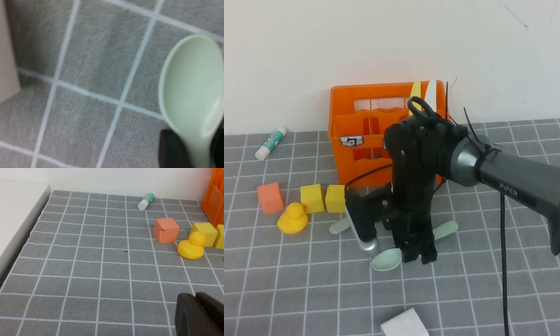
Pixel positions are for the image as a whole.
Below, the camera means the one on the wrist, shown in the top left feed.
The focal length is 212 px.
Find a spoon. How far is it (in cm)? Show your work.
Position in the image: (194, 94)
Edges: (191, 35), (191, 159)
Apparent size = 159 - 35 = 124 px
Physical size ≈ 6.0 cm
Distance from the camera = focal length × physical size / apparent size = 212 × 6.0 / 124 = 10.3 cm
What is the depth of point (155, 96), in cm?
11.3
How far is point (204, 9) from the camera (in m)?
0.100
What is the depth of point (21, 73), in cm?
11.4
